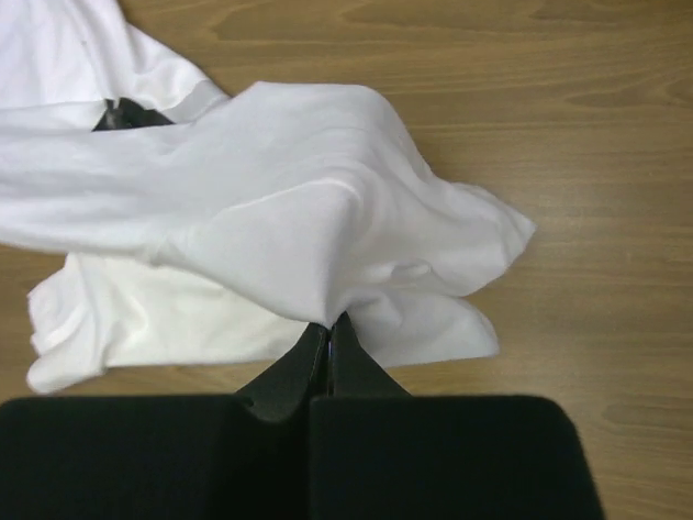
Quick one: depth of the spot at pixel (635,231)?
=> Approx. 280 millimetres
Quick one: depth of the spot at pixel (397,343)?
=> Approx. 170 millimetres
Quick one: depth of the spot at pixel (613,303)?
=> Approx. 285 millimetres
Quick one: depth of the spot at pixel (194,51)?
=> Approx. 350 millimetres
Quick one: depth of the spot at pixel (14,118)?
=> Approx. 382 millimetres
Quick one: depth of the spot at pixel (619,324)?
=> Approx. 285 millimetres
